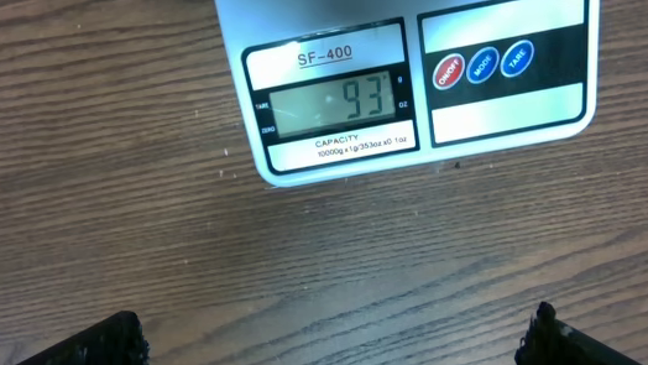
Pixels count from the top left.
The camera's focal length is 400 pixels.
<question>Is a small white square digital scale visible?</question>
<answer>yes</answer>
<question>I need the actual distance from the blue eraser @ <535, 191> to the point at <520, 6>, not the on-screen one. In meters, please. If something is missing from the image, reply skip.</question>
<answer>skip</answer>
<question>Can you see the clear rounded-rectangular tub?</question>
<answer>no</answer>
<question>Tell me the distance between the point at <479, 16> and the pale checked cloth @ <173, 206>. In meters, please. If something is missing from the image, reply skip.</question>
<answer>skip</answer>
